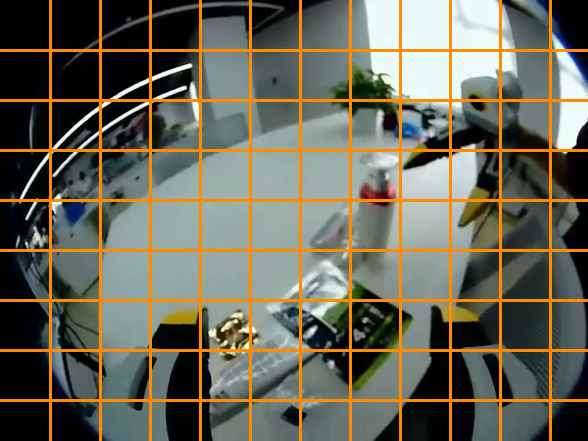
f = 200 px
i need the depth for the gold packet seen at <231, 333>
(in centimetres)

22.0 cm

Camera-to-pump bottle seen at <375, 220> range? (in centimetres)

21.7 cm

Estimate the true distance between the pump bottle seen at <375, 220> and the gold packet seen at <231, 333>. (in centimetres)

23.8 cm

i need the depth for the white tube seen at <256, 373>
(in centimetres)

16.1 cm

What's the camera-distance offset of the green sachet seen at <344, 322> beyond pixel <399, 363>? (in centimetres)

5.2 cm

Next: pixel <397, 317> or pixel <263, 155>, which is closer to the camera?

pixel <397, 317>

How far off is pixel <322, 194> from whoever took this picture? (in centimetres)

45.8 cm

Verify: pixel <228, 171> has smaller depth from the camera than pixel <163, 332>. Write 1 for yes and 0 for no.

0

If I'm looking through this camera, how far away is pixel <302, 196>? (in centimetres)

46.2 cm

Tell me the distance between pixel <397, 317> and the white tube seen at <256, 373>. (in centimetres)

18.3 cm

